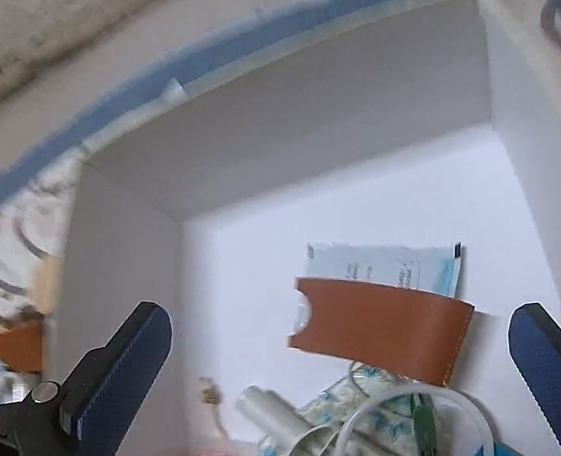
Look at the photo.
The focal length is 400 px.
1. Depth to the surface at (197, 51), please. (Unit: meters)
0.405 m
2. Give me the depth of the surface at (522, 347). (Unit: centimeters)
9.2 cm
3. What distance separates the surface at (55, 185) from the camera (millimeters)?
413 mm
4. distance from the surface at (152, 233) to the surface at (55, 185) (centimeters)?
21.9 cm
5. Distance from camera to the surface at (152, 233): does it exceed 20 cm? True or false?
true
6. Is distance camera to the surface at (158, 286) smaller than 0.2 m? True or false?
false
